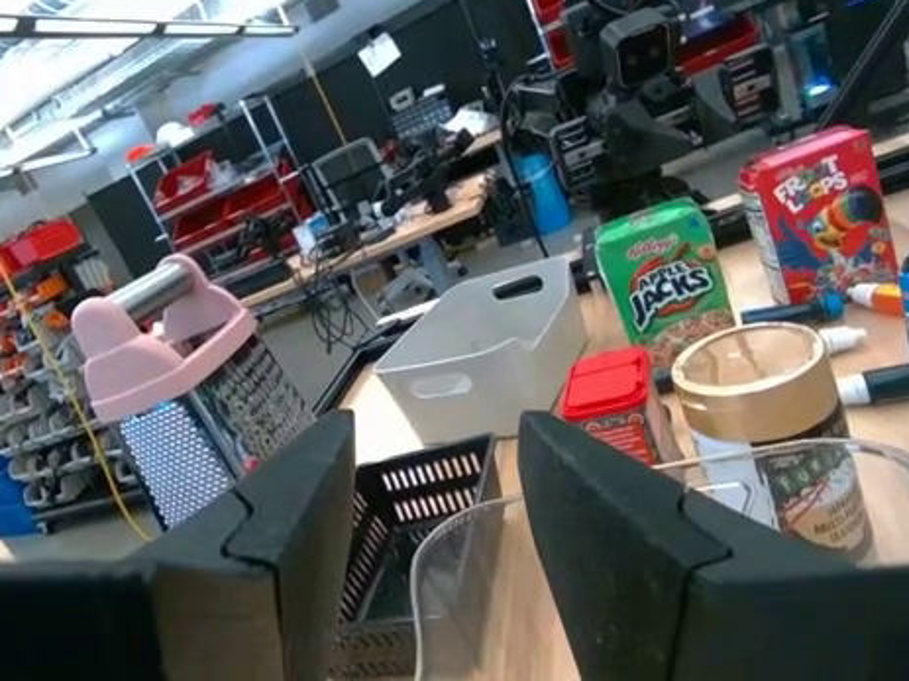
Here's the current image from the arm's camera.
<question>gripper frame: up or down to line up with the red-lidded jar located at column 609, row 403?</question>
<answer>Down</answer>
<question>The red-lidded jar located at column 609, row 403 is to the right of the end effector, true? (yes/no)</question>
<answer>Yes</answer>
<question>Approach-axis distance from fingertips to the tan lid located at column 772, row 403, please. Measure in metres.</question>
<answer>About 0.124 m</answer>
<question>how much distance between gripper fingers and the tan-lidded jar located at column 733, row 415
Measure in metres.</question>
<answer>About 0.193 m</answer>
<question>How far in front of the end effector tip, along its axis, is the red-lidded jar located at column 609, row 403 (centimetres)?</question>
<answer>About 21.2 cm</answer>
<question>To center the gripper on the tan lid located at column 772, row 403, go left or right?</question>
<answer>Right</answer>
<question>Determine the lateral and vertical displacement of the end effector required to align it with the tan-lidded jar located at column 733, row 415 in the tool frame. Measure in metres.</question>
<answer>0.129 m to the right / 0.061 m down</answer>
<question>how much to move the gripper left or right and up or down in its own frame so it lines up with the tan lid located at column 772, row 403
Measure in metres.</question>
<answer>0.140 m to the right / 0.053 m down</answer>
